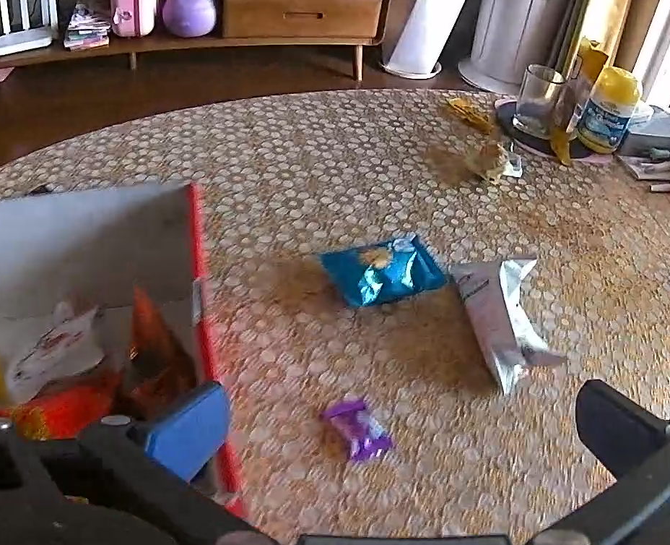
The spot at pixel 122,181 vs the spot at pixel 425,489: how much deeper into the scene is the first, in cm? 18.6
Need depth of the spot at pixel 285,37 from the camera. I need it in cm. 158.1
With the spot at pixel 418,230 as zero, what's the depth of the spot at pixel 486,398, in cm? -12.4
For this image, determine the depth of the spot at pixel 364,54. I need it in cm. 182.8
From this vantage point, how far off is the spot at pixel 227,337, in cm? 38.4
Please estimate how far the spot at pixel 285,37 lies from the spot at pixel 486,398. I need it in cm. 149.4
